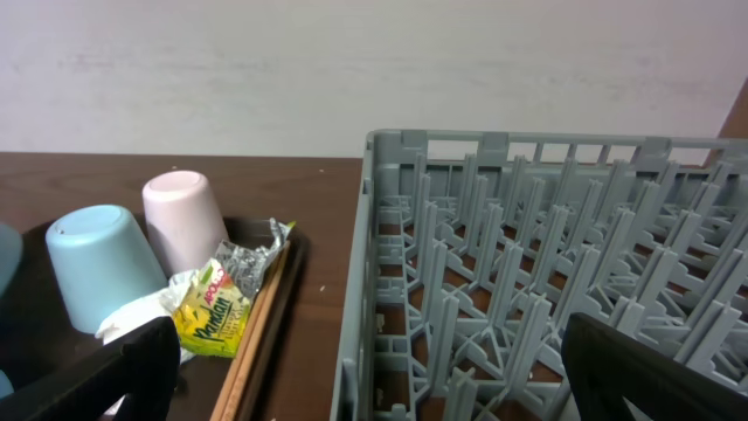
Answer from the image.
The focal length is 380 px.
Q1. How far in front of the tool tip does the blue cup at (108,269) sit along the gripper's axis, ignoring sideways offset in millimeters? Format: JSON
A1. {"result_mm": 161}

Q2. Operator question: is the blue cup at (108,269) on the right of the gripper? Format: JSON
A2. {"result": false}

